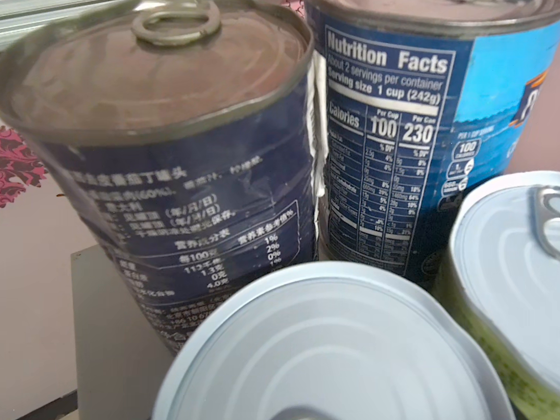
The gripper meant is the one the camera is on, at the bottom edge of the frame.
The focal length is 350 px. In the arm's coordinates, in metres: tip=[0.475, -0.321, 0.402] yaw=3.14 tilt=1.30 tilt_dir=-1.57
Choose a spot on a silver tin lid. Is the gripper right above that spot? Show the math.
Silver tin lid: at (331, 411)
Spot straight below the gripper: (326, 408)
Offset right in the image ≈ 0.001 m
Offset up in the image ≈ -0.009 m
Image right, in the arm's axes = (cos(yaw), sin(yaw)) = (cos(3.14), sin(3.14)) = (-1.000, 0.002)
Image up, in the arm's axes = (-sin(yaw), cos(yaw)) = (-0.002, -1.000)
Move = offset right × image right + offset up × image up = 0.001 × (-1.000, 0.002) + (-0.009) × (-0.002, -1.000) = (-0.001, 0.009) m
Goal = tip + move = (0.475, -0.321) + (-0.001, 0.009) = (0.474, -0.312) m
Length of the move = √((-0.001)² + 0.009²) = 0.009 m
Lined up (within 0.02 m)? 0.009 < 0.02, so yes
